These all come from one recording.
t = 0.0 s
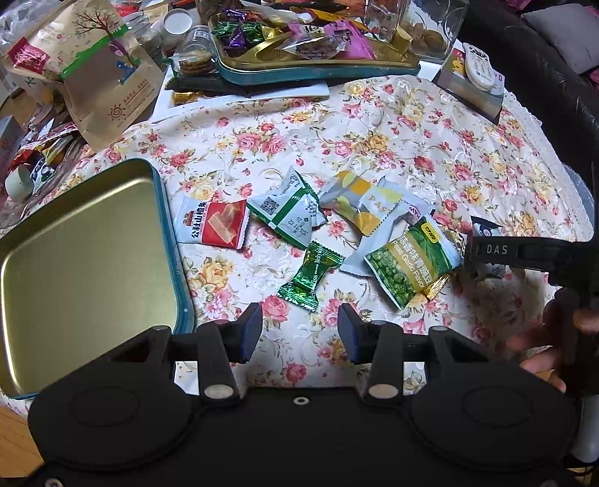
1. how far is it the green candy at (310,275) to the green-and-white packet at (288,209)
5.5 cm
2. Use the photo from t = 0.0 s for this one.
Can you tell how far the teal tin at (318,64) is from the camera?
28.0 cm
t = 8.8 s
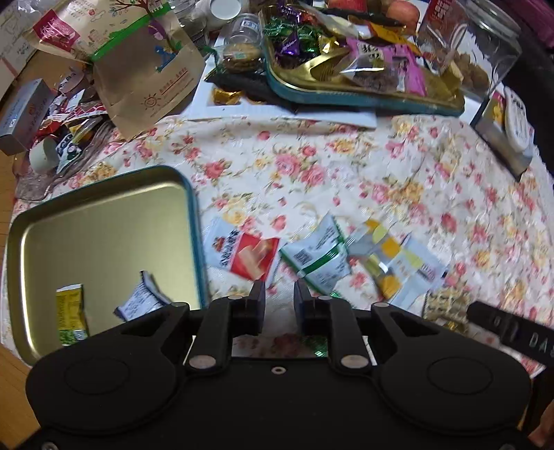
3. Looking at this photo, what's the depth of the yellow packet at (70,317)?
20.3 cm
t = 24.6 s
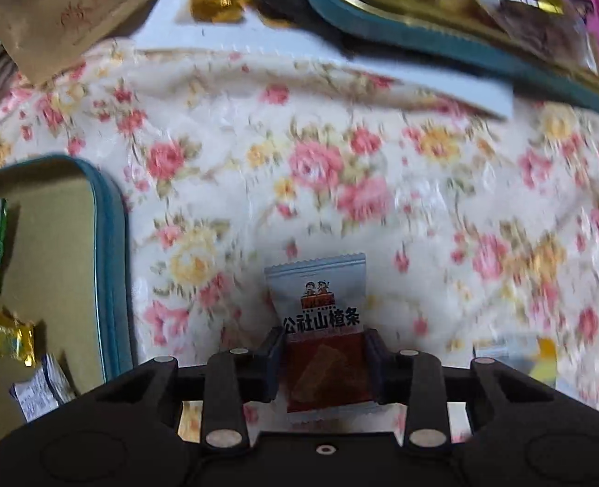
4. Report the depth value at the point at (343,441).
6.1 cm
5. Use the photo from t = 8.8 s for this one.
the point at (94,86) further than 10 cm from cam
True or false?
true
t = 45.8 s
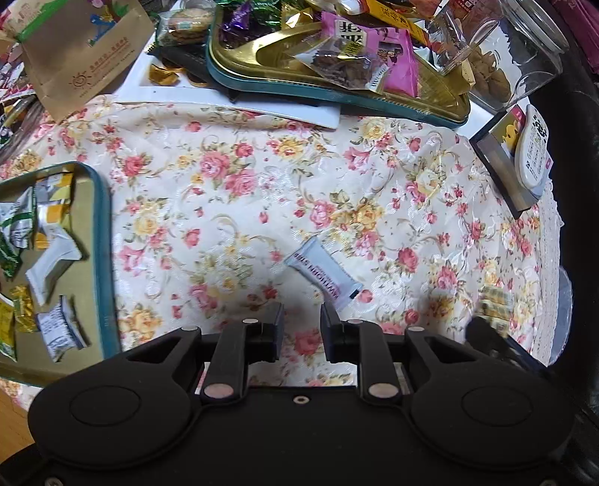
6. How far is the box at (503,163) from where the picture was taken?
26.5 cm
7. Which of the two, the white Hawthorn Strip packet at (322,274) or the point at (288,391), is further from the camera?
the white Hawthorn Strip packet at (322,274)
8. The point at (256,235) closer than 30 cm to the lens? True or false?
true
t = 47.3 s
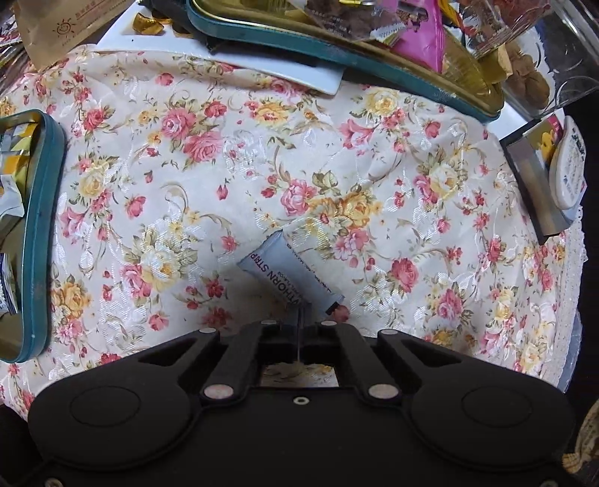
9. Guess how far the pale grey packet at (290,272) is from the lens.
16.4 cm
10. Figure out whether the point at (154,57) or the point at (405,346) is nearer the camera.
the point at (405,346)
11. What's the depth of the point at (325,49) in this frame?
15.4 cm
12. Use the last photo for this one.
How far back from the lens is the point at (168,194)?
16.7 cm
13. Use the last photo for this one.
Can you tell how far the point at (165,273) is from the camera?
16.3 cm
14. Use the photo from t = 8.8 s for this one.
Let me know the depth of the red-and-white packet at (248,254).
22.7 cm
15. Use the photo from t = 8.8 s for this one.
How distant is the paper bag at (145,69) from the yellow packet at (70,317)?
29.2 cm
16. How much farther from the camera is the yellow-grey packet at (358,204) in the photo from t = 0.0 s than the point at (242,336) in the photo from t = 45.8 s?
13.6 cm
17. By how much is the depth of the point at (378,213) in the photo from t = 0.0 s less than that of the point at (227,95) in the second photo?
4.6 cm
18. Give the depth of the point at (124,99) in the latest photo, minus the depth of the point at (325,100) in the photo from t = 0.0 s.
-14.1 cm
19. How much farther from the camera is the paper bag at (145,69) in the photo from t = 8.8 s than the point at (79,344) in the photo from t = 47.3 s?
8.2 cm
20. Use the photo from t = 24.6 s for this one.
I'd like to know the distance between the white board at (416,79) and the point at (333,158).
6.1 cm
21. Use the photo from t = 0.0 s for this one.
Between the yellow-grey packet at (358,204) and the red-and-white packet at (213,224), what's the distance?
12.5 cm
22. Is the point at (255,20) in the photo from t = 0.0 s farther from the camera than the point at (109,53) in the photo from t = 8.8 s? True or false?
true
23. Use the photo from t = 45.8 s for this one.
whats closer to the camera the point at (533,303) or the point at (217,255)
the point at (217,255)
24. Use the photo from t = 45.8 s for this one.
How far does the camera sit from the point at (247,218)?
22.7 cm
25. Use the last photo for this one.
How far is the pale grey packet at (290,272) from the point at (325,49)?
14.8 cm
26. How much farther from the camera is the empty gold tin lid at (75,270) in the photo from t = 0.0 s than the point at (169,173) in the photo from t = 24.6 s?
5.3 cm
